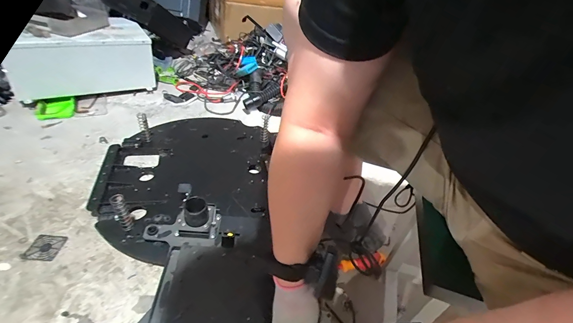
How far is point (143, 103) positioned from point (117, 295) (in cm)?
72.5

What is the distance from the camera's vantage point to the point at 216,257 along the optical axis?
58.3 cm

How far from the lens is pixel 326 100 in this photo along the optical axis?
12.65 inches

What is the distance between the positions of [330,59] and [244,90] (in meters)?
1.023

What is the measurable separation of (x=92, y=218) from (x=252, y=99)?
26.08 inches

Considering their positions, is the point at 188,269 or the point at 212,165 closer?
the point at 188,269

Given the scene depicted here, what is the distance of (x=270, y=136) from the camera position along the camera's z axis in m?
0.948

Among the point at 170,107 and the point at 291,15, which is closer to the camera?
the point at 291,15

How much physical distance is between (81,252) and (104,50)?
70.3 cm

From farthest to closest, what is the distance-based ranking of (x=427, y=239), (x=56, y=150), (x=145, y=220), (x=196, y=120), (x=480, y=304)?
1. (x=196, y=120)
2. (x=56, y=150)
3. (x=145, y=220)
4. (x=427, y=239)
5. (x=480, y=304)

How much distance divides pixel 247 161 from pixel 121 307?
0.471 m

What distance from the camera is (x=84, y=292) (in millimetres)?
571

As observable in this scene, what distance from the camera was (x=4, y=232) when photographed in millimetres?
639

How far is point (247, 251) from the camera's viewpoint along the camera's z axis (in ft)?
2.027

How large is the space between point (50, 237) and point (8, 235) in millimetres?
85

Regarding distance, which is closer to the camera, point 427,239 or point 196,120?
point 427,239

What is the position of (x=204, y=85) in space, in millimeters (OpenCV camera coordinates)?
(-351, -326, 1266)

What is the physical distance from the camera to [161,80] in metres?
1.235

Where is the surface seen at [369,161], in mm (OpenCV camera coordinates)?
(144, 0, 511)

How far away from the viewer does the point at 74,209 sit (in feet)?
2.335

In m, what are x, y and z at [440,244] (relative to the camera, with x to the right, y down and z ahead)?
(0.205, 0.110, 0.396)

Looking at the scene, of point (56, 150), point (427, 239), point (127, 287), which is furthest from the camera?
point (56, 150)

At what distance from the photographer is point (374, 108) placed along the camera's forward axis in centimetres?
36.8
